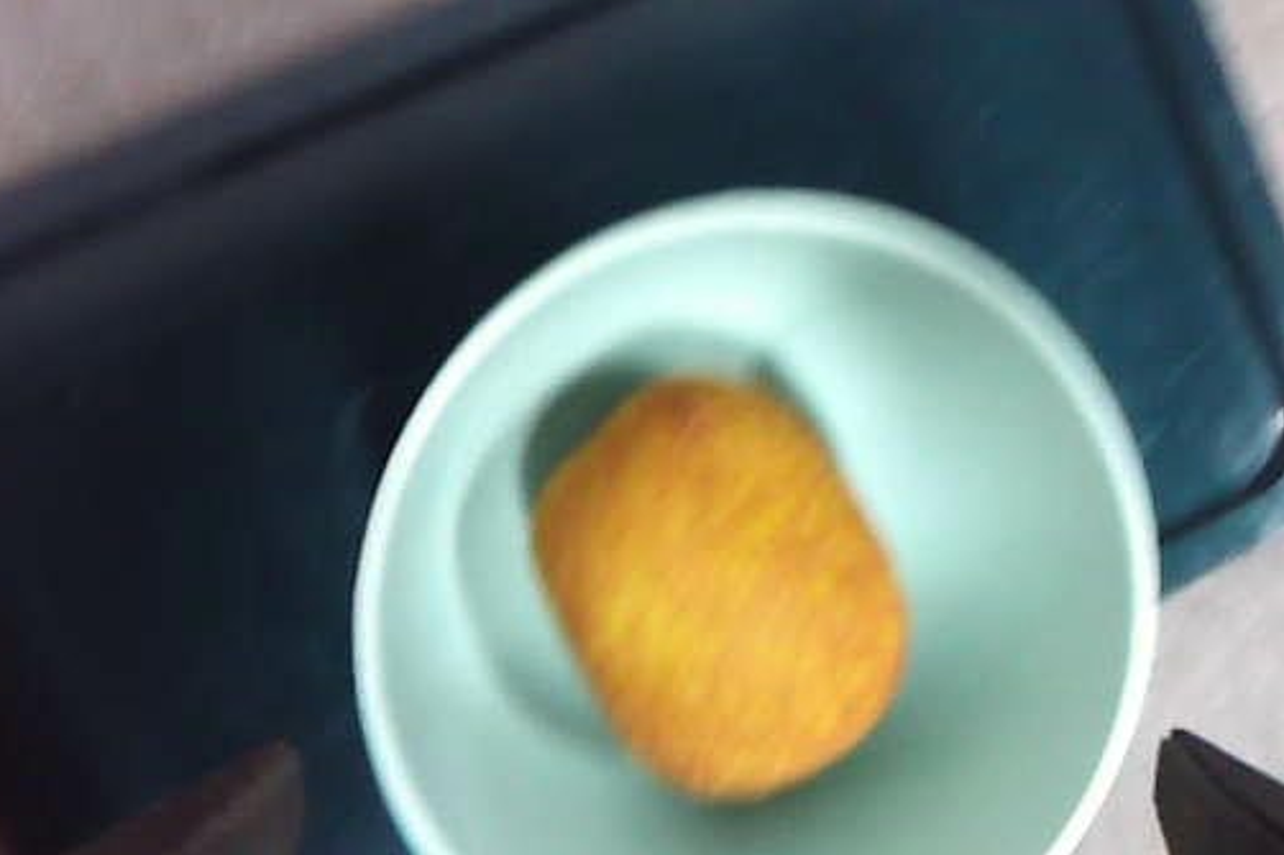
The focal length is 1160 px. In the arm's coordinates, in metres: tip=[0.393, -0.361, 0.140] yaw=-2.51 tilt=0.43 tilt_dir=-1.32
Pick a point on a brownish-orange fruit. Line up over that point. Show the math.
Brownish-orange fruit: at (709, 559)
Going straight down, the gripper lands at: (673, 692)
Gap right in the image: about 0.006 m
Gap up in the image: about 0.022 m
Image right, in the arm's axes = (cos(yaw), sin(yaw)) = (cos(-2.51), sin(-2.51)) = (-0.807, -0.590)
Image up, in the arm's axes = (-sin(yaw), cos(yaw)) = (0.590, -0.807)
Move = gap right * image right + gap up * image up = 0.006 * (-0.807, -0.590) + 0.022 * (0.590, -0.807) = (0.008, -0.021) m
New position = tip + move = (0.393, -0.361) + (0.008, -0.021) = (0.401, -0.382) m
Length of the move = sqrt(0.008^2 + (-0.021)^2) = 0.022 m
Lined up to begin with (within 0.02 m)? 0.022 >= 0.02, so no
